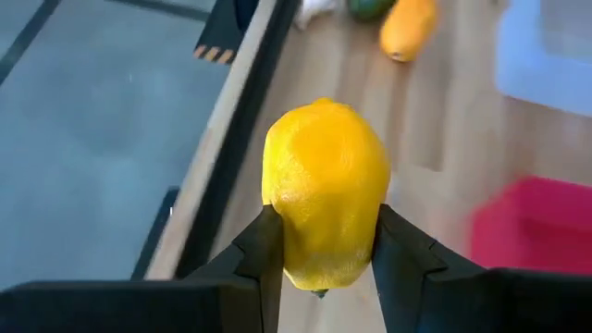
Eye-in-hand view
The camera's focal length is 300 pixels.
To grasp the lemon at (326, 179), the gripper must open about 40 mm.
A ruler laid along the lemon at (326, 179) would read about 66 mm.
